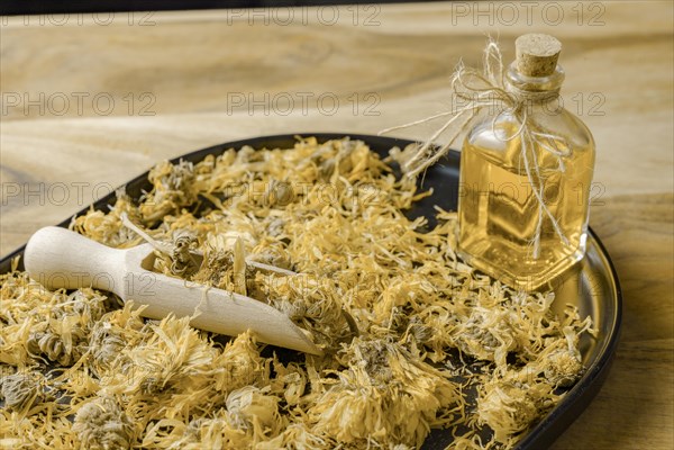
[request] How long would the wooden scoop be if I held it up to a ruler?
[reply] 13.4 cm
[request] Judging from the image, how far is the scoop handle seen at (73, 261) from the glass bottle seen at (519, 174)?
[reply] 20.2 cm
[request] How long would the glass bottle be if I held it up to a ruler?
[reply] 11.4 cm
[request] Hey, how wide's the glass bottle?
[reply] 5.8 cm
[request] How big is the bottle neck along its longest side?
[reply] 2.4 cm
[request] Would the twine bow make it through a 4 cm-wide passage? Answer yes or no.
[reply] no
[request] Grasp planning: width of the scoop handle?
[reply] 2.5 cm
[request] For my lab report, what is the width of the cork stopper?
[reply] 1.9 cm
